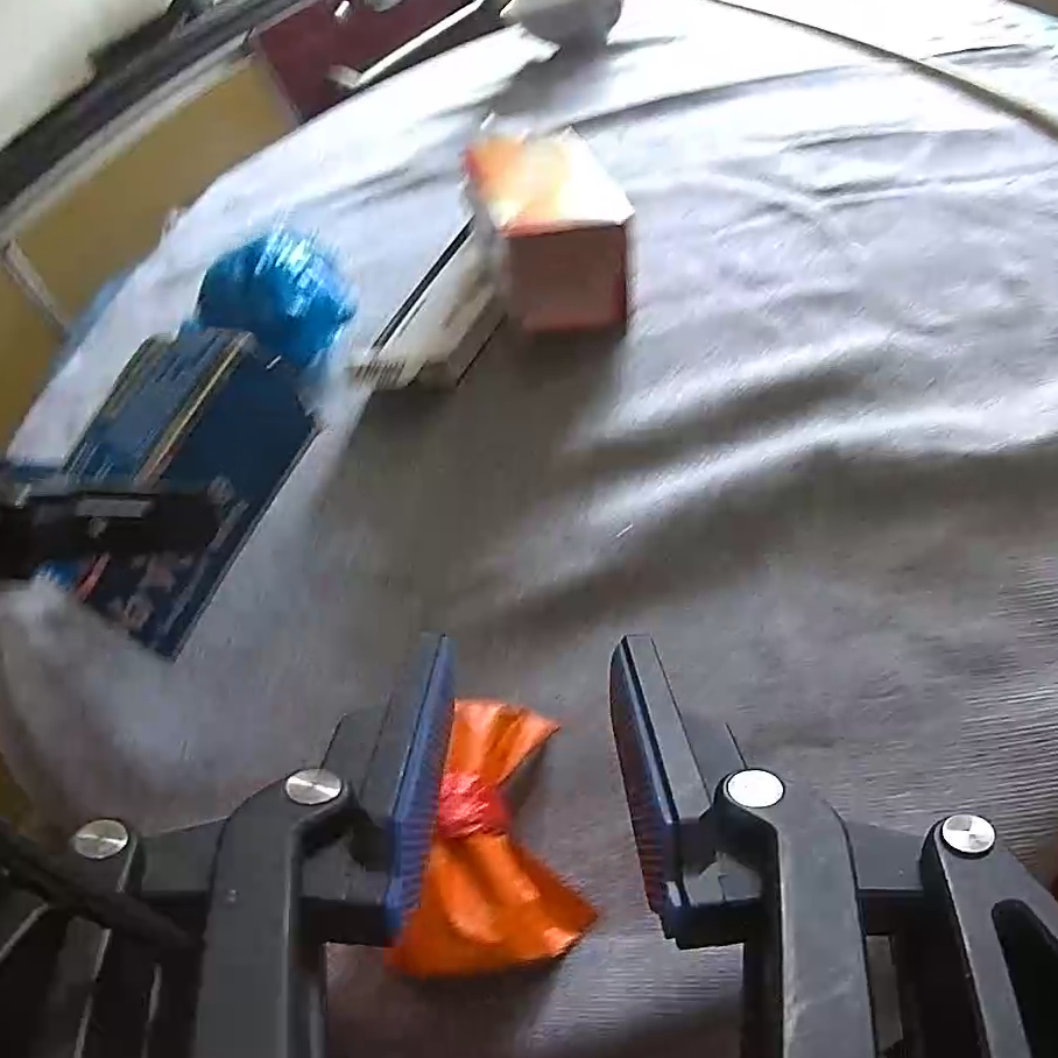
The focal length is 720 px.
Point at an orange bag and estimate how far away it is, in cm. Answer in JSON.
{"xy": [491, 911], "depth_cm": 12.9}
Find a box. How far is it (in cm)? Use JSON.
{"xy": [556, 211], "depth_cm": 24.1}
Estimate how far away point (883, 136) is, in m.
0.310
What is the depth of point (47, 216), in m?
0.603
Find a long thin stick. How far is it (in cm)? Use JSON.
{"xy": [1015, 106], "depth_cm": 29.2}
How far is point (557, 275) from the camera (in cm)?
25.2
